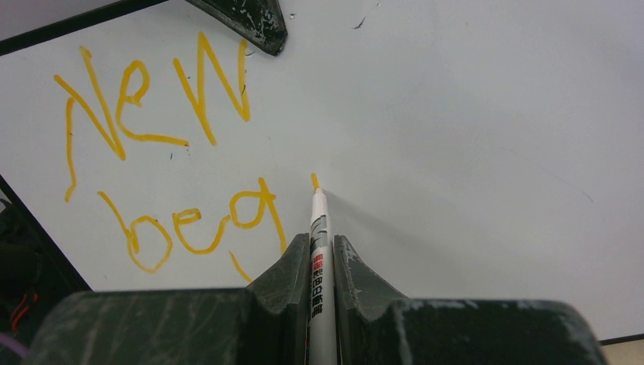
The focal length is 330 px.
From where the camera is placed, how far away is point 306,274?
3.68 inches

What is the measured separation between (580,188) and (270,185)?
17.4 cm

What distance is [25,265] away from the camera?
0.36 metres

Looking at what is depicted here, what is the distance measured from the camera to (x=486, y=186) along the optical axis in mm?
183

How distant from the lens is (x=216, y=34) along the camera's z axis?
0.478ft

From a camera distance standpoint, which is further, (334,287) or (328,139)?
(328,139)

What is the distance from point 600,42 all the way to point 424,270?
0.485 feet

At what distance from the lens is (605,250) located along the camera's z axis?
0.671 feet

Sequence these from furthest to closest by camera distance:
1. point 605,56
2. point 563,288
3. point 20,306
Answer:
1. point 20,306
2. point 563,288
3. point 605,56

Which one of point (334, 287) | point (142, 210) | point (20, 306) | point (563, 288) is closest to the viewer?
point (334, 287)

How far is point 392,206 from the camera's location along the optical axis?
7.40 inches

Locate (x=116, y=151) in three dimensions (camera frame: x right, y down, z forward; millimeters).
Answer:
(-111, -19, 171)

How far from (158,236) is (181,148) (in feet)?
0.20

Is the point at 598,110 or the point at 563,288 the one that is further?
the point at 563,288

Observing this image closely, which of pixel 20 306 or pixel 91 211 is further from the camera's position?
pixel 20 306

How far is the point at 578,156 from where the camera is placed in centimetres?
17.4

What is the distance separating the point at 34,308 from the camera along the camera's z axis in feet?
1.19

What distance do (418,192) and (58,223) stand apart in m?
0.21

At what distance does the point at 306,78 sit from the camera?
15.5 cm

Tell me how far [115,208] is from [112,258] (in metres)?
0.04

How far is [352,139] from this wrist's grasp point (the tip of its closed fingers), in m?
0.06

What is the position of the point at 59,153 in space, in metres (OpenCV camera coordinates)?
(-0.141, -0.017, 0.171)

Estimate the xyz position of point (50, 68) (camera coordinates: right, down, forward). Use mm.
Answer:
(-129, -55, 151)

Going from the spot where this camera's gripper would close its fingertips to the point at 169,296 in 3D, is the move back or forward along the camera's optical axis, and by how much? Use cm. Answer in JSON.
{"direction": "back", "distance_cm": 11.5}

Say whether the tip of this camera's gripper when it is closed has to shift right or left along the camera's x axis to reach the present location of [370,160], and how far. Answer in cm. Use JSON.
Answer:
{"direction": "right", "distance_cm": 2.4}

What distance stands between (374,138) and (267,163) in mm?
57

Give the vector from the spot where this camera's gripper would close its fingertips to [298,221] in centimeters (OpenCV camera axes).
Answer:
(-1.5, -0.6, 4.4)
